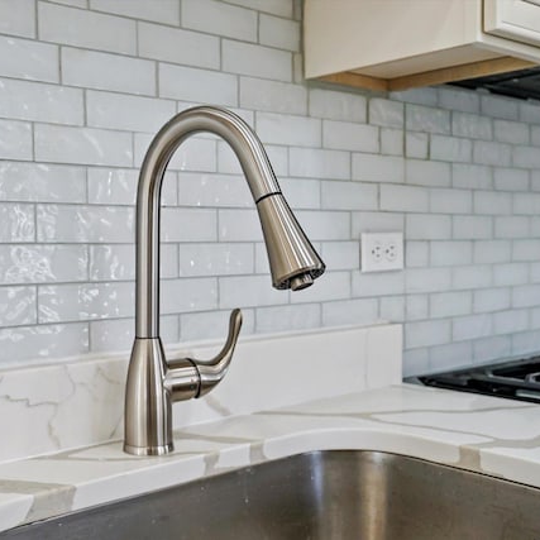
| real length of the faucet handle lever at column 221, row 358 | 0.11 m |
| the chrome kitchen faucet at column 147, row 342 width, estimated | 0.19 m |
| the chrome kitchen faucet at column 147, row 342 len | 0.39 m |
